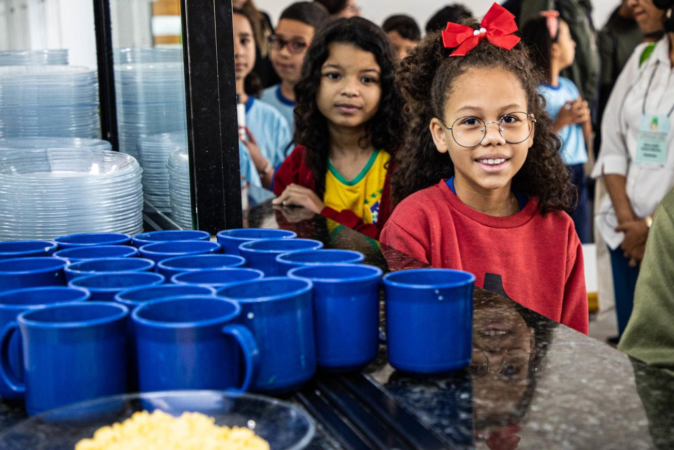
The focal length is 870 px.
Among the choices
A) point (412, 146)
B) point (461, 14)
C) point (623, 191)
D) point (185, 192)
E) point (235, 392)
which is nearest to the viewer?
point (235, 392)

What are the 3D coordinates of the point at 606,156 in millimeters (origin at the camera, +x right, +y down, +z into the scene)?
(1115, -285, 3646)

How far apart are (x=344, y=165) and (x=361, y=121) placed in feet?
0.48

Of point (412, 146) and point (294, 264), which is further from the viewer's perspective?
point (412, 146)

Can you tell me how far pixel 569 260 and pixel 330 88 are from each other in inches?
40.8

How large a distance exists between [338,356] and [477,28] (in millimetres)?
1177

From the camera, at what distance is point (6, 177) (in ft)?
5.10

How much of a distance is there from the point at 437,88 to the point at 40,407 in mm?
1275

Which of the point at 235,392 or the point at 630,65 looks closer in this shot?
the point at 235,392

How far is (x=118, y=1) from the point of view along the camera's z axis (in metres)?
2.21

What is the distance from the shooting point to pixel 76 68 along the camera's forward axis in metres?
2.39

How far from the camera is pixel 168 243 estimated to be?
48.8 inches

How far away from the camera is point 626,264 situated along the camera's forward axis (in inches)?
141

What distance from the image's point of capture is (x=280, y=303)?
2.98 ft

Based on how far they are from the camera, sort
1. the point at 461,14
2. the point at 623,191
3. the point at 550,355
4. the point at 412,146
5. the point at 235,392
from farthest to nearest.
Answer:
the point at 623,191
the point at 461,14
the point at 412,146
the point at 550,355
the point at 235,392

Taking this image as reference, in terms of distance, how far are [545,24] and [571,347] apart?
10.7 ft

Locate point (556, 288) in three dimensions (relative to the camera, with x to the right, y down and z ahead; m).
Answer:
(0.45, 0.13, 1.81)

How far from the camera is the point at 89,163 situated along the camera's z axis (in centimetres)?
180

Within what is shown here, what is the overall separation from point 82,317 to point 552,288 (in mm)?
1128

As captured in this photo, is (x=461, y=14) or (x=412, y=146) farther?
(x=461, y=14)

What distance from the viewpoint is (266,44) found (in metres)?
4.53

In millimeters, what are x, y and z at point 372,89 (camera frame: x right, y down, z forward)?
(106, -401, 2596)

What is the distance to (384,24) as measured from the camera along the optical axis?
4796 millimetres
